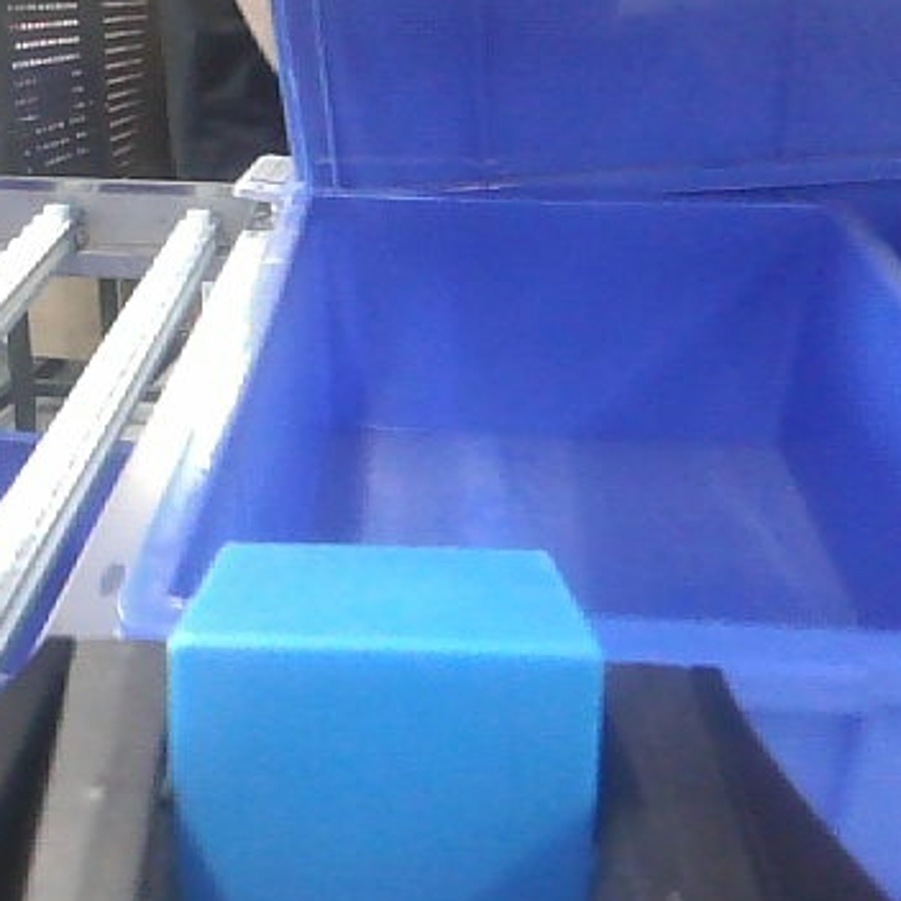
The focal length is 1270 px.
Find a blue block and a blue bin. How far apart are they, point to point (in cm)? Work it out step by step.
Blue block: at (385, 707), depth ~ 9.6 cm
Blue bin: at (482, 47), depth ~ 77.3 cm
Difference across the image ~ 28.7 cm
Depth difference = 77.3 - 9.6 = 67.7 cm
Total distance = sqrt(difference across the image**2 + depth difference**2) = sqrt(28.7**2 + 67.7**2) = 73.5 cm
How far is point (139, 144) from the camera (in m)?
2.961
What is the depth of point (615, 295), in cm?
80.6
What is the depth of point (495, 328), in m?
0.821
